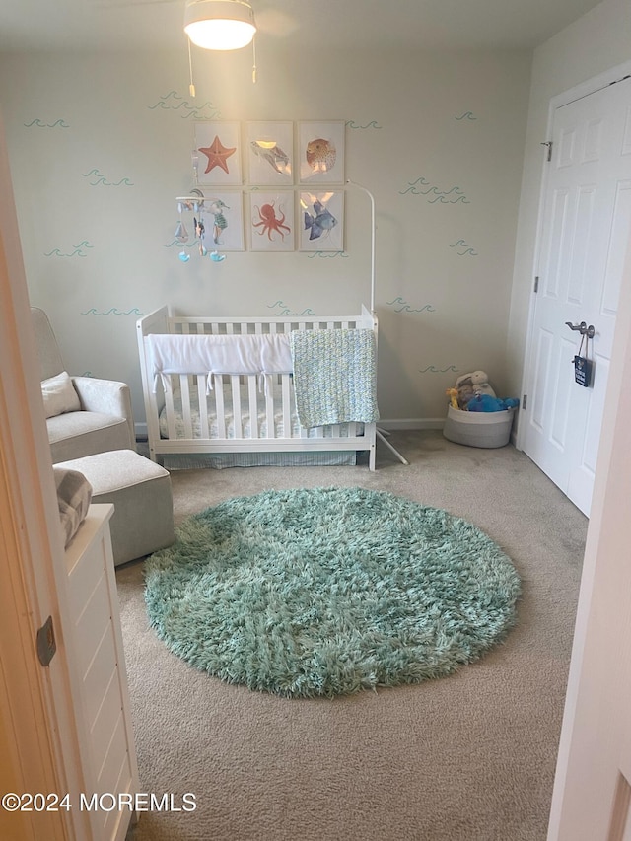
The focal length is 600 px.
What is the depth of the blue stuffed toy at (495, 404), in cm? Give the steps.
Edges: (467, 403), (518, 403)
Real size: about 32.1 cm
Size in the image = 518 - 467 = 51 px
Distance = focal length * real size / size in the image = 600 * 32.1 / 51 = 377.6 cm
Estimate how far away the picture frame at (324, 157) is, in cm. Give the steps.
Edges: (320, 121), (320, 184)
Real size: about 38.7 cm
Size in the image = 184 - 121 = 63 px
Distance = focal length * real size / size in the image = 600 * 38.7 / 63 = 368.6 cm
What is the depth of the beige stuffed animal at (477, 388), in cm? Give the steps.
Edges: (457, 405), (493, 390)
Real size: about 25.7 cm
Size in the image = sqrt((493 - 457)^2 + (405 - 390)^2) = 39 px
Distance = focal length * real size / size in the image = 600 * 25.7 / 39 = 395.4 cm
